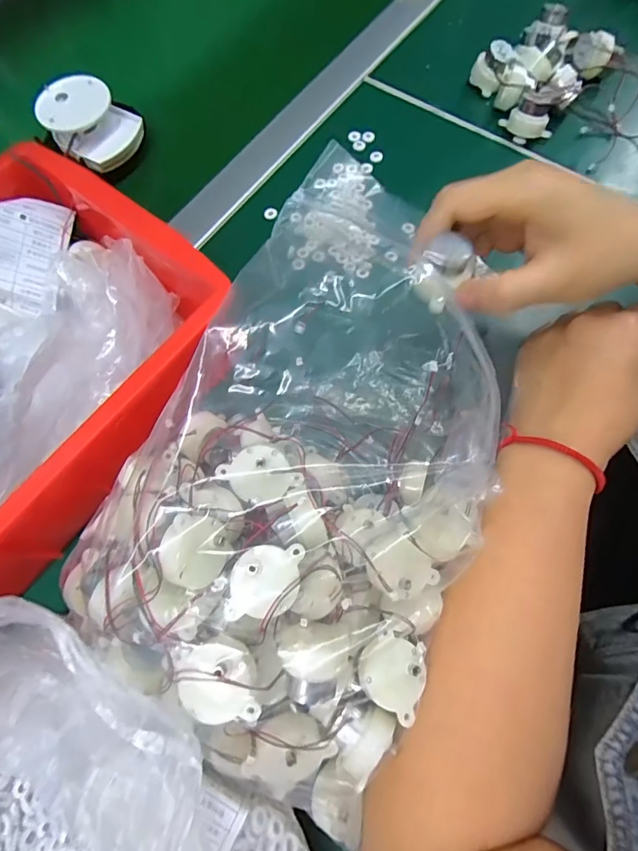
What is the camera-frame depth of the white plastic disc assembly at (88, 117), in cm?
38.5
